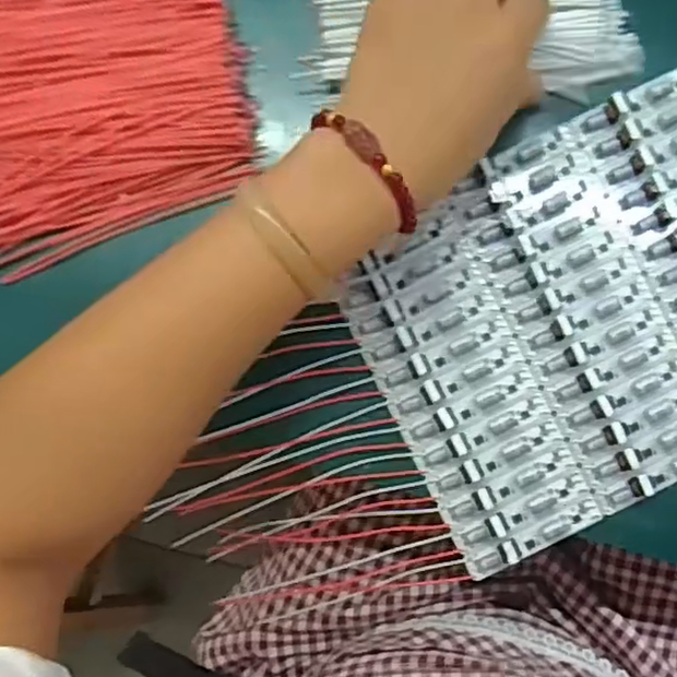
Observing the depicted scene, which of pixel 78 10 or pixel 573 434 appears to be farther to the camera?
pixel 78 10

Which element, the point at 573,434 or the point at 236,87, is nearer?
the point at 573,434

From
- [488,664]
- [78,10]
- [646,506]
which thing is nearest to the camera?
[646,506]

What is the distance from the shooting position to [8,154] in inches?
16.05

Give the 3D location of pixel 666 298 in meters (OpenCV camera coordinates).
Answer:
(0.170, -0.021, 0.356)

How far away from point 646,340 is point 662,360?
1.4cm

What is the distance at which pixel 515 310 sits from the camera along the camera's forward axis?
0.37m

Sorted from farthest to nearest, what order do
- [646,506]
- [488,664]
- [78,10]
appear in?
[78,10], [488,664], [646,506]

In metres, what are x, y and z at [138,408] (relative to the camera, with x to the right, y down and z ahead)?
(-0.080, 0.031, 0.316)

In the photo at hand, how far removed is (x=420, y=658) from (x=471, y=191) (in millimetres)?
257

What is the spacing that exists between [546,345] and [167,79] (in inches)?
9.19

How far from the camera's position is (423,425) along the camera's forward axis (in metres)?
0.36

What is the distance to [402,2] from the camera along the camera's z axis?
13.17 inches

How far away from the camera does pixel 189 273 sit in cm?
31.7

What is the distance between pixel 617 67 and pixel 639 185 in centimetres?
6.2

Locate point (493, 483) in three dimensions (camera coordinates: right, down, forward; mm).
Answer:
(80, 74, 355)

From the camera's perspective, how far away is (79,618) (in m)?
1.06

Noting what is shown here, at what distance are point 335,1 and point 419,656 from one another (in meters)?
0.35

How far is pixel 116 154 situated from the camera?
0.41 meters

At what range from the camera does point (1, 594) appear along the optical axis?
0.30 m

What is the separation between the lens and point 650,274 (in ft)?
1.18

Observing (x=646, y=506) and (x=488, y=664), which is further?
(x=488, y=664)

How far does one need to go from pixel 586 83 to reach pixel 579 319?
0.12 meters
